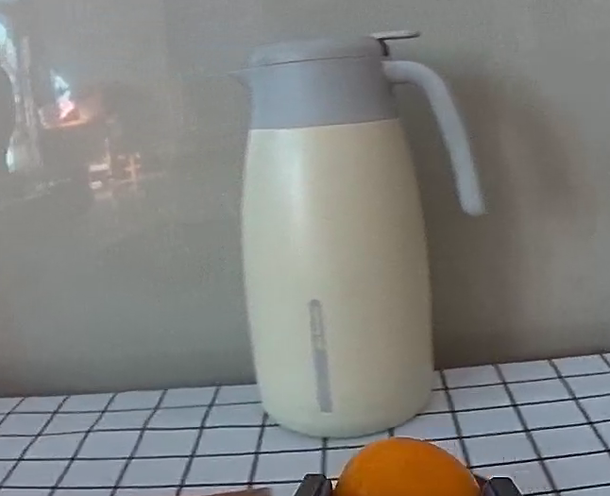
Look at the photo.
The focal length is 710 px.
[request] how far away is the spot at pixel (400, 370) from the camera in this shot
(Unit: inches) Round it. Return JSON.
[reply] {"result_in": 19}
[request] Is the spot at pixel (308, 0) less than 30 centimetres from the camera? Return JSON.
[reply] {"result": false}
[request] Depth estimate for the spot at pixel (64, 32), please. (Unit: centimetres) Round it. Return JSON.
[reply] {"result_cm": 59}
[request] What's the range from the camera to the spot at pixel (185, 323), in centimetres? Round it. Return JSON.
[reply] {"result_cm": 63}
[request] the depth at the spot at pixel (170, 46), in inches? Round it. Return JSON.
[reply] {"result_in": 23}
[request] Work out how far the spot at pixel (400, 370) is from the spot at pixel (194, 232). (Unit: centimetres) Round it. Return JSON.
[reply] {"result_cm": 23}
